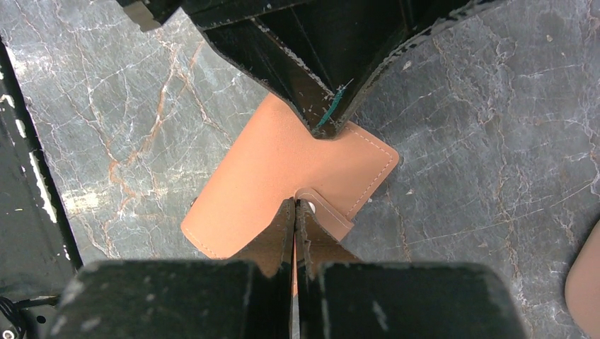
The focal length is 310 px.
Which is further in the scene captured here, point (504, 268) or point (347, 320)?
point (504, 268)

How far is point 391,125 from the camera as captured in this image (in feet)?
0.574

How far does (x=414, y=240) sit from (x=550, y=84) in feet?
0.377

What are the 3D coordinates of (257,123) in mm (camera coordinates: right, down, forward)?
(-22, -24, 160)

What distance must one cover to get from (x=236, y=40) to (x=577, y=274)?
0.735ft

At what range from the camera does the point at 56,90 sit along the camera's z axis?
179mm

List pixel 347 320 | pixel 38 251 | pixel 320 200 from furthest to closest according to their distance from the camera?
pixel 38 251
pixel 320 200
pixel 347 320

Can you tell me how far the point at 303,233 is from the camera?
0.098 m

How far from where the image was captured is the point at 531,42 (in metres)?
0.162

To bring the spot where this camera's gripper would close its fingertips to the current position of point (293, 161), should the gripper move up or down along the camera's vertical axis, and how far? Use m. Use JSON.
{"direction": "up", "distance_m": 0.021}

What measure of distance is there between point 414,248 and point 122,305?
186 mm

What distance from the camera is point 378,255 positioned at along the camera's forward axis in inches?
7.55

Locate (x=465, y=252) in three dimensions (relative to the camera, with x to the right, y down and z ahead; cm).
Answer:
(10.4, 5.1, 18.9)

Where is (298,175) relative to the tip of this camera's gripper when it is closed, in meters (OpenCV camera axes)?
(0.002, -0.014, 0.009)

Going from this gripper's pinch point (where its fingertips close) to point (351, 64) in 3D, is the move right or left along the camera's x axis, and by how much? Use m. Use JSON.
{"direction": "right", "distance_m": 0.019}

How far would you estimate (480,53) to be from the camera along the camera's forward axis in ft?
0.541

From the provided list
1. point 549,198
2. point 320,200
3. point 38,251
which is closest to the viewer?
point 320,200

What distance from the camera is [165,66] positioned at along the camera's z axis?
0.174m

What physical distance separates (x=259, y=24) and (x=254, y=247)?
0.207ft

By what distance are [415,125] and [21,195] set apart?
0.814 feet

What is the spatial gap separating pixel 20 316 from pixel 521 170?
33.3 cm

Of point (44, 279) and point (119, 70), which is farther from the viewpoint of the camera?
point (44, 279)

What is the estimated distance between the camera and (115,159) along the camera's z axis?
18.6 cm

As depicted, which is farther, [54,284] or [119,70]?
[54,284]

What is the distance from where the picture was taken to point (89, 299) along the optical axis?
31 millimetres

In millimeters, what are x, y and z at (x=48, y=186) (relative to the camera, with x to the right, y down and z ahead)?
(-159, 10, 192)

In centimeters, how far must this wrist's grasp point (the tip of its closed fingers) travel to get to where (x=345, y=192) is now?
2.7
